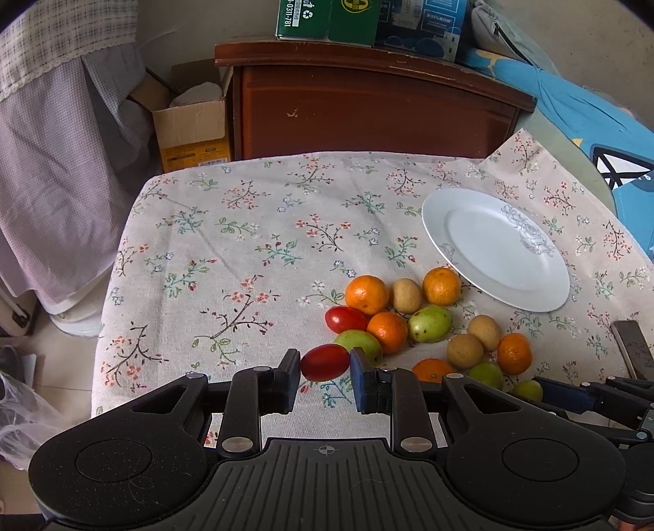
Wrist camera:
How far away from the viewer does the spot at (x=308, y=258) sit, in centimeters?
27.6 cm
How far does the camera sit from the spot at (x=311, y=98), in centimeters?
33.4 cm
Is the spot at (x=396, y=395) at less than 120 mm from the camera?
Yep
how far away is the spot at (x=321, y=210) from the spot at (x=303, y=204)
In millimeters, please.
22 mm
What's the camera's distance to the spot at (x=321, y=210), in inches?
12.8 in
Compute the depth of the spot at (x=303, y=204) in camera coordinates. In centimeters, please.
32.9 cm
